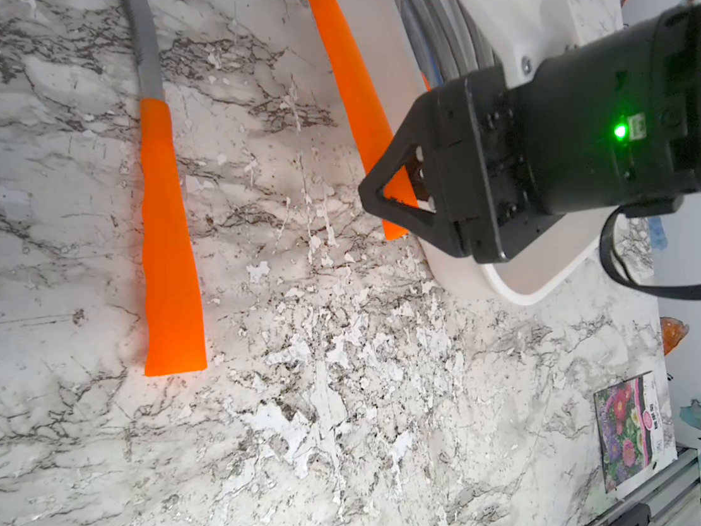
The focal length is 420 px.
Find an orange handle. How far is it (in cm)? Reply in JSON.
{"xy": [172, 284], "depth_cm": 22.9}
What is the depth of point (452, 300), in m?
0.380
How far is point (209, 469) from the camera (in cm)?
24.7
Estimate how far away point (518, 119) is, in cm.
15.0
